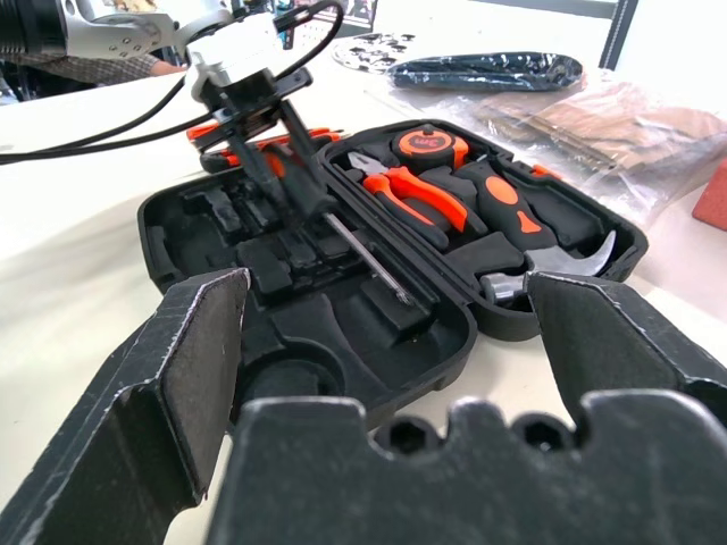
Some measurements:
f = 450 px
The distance between the lens and the point at [27, 372] is 257 mm.
Of the point at [194, 470] and the point at [320, 208], the lower depth value goes to the point at [194, 470].
In this image, the depth of the point at [339, 248] is roughly 296 mm.
The range from the camera to the point at [237, 273] is 99 mm.
The camera depth at the point at [166, 330] is 65 mm.
